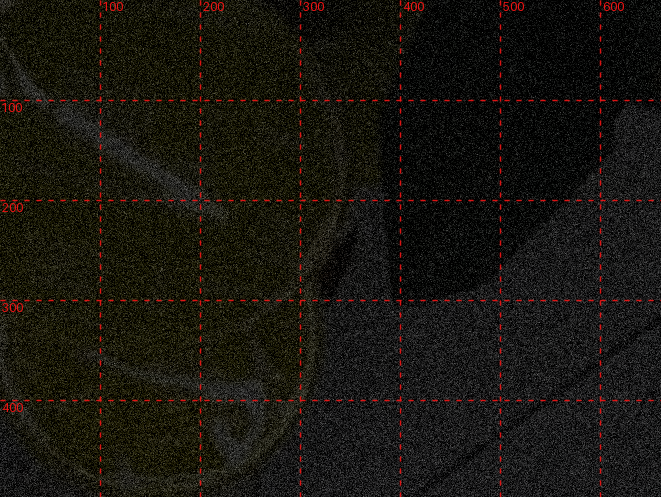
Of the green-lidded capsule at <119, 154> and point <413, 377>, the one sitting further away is point <413, 377>.
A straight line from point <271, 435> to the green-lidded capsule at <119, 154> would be 5.9 cm long.
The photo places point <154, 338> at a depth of 11.0 cm.
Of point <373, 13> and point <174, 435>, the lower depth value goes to point <373, 13>.
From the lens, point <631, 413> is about 27.3 cm away.
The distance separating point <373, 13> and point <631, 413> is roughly 20.2 cm.
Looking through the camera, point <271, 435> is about 13.5 cm away.
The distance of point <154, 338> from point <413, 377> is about 5.0 cm.
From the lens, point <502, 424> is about 12.6 cm away.
